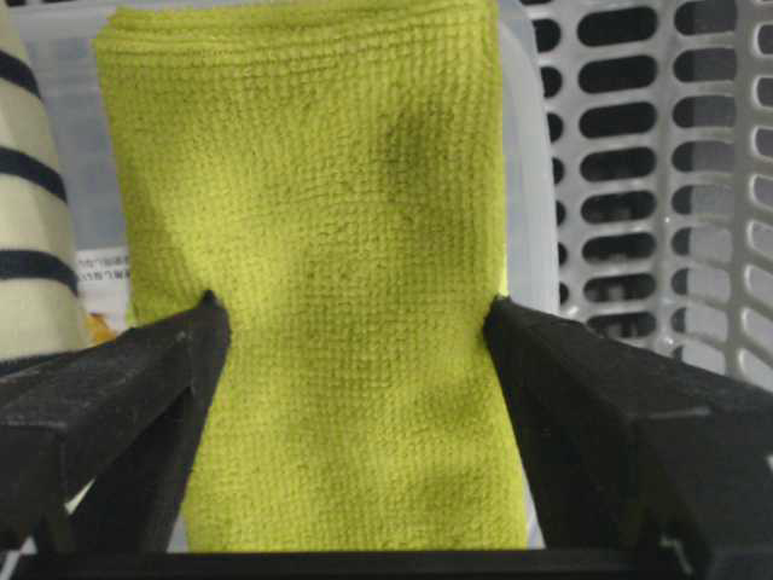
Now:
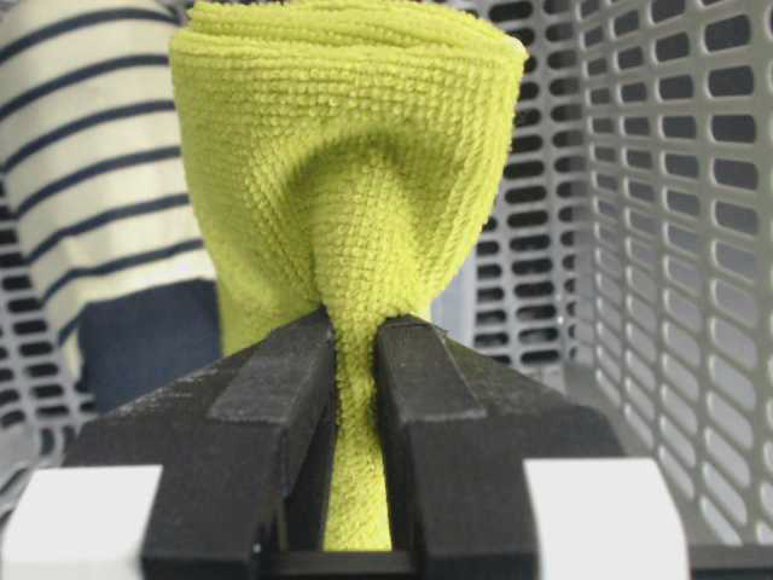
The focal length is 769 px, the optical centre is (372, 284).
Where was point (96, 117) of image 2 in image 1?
out of view
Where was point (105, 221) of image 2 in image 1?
out of view
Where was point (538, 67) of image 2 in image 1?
out of view
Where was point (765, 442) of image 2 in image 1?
out of view
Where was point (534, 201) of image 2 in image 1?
[640, 177]
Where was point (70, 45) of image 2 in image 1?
out of view
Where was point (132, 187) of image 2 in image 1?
out of view
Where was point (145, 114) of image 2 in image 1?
out of view
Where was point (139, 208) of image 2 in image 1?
out of view
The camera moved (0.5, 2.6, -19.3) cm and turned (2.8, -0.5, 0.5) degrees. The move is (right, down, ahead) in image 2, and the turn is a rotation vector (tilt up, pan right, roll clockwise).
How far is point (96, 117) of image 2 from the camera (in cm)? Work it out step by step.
Same point in image 1: out of view, so can't triangulate
Depth: about 35.9 cm
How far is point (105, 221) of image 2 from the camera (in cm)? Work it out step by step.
Same point in image 1: out of view, so can't triangulate
Depth: about 37.0 cm
